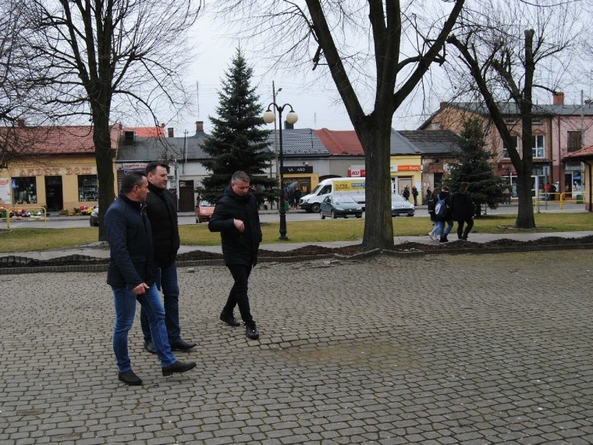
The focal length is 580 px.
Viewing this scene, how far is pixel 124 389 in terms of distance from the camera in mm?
4866

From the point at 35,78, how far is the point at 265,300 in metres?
11.7

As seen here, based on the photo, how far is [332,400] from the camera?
4.63 m

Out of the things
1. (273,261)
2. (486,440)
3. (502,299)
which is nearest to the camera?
(486,440)

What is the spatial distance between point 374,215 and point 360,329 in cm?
770

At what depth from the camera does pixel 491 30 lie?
14688mm

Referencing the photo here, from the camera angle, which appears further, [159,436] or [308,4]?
[308,4]

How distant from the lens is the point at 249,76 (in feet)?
95.8

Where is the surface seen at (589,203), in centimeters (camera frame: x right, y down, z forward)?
(1672, -109, 3324)

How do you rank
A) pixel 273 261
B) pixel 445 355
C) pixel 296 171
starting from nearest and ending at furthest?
pixel 445 355
pixel 273 261
pixel 296 171

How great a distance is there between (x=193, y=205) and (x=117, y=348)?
46.1 m

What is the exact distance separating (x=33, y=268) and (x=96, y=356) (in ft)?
25.8

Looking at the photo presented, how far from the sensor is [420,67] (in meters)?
14.4

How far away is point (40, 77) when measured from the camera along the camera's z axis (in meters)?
16.5

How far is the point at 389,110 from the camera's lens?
14.4 meters

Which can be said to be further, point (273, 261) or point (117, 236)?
point (273, 261)

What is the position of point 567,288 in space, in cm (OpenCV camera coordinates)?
(447, 109, 959)

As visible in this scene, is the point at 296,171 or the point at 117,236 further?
the point at 296,171

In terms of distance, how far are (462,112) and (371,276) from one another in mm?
16253

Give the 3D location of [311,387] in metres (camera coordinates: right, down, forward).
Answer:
(0.13, 1.42, 4.95)

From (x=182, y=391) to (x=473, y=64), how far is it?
16066 millimetres

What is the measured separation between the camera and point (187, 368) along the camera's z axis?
5209 mm

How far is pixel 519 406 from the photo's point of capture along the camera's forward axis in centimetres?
449
